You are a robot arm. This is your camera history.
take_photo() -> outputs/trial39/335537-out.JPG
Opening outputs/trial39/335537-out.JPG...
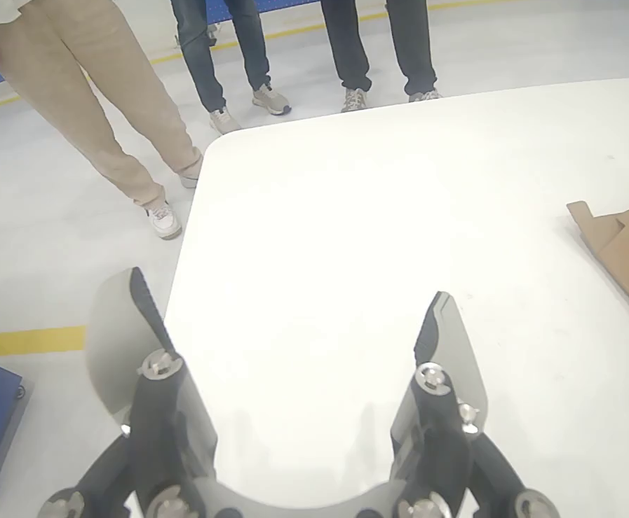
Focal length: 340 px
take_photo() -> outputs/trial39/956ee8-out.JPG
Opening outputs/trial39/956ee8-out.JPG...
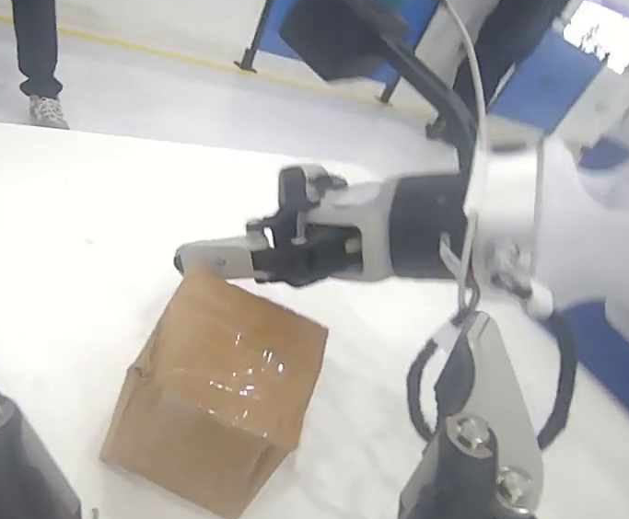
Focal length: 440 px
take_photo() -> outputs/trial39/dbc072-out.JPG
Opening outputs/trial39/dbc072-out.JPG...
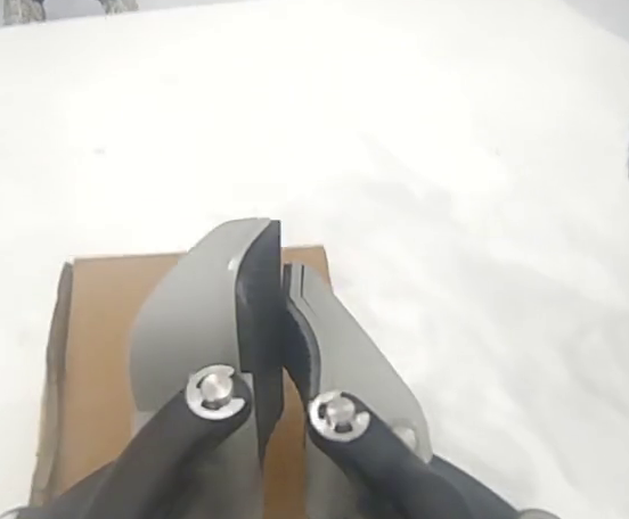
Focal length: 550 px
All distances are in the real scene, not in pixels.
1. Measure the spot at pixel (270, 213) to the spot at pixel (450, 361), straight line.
0.124 meters.
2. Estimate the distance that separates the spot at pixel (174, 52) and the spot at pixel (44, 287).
0.238 meters.
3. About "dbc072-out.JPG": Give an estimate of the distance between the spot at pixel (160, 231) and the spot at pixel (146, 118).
0.104 meters.
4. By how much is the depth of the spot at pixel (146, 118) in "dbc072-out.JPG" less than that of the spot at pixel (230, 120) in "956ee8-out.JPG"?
2.021 meters.
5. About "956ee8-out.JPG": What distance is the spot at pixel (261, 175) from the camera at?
0.545 meters.
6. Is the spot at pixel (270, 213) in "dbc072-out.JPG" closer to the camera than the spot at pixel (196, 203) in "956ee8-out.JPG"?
Yes.
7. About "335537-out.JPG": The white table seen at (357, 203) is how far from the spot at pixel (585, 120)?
0.333 meters.
